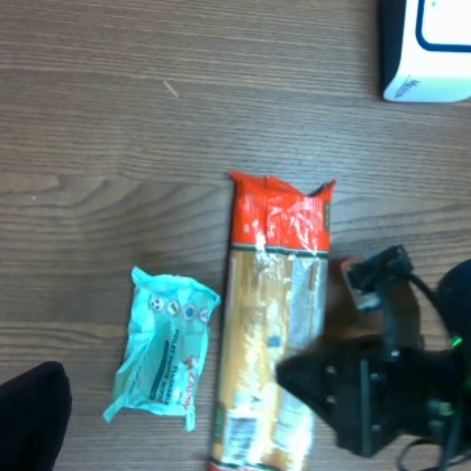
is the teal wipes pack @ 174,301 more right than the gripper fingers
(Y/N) N
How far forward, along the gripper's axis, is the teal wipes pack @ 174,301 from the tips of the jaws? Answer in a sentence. Measured along the approach axis, the fingertips are short of the teal wipes pack @ 174,301 by 22.1 cm.
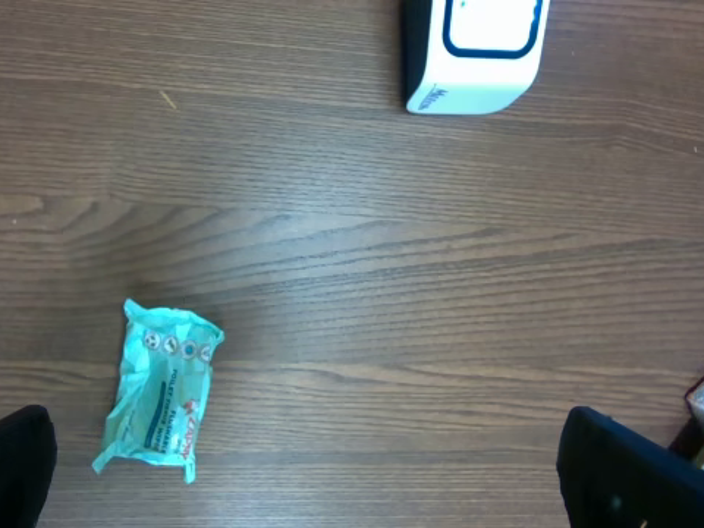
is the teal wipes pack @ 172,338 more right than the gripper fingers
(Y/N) N
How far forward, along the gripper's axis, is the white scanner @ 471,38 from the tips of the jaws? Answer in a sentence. Measured along the approach axis, the fingertips are short of the white scanner @ 471,38 by 30.3 cm.
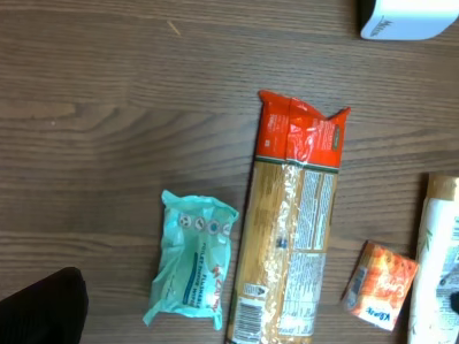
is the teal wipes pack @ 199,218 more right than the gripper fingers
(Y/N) N
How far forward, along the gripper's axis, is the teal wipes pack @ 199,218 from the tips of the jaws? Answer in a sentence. Measured along the approach axis, the fingertips are short of the teal wipes pack @ 199,218 by 22.1 cm.
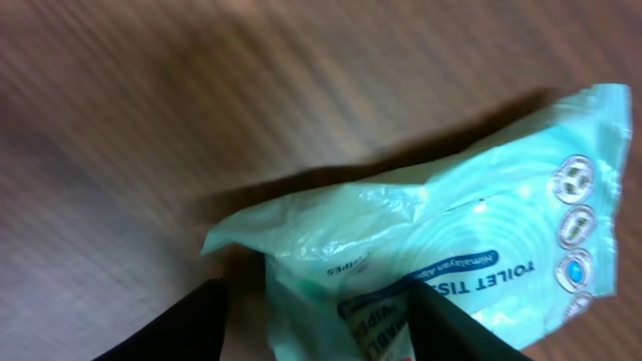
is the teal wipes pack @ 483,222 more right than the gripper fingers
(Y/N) Y
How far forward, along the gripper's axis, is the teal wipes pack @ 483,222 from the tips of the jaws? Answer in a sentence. Measured along the approach axis, the fingertips are short of the teal wipes pack @ 483,222 by 1.1 cm.
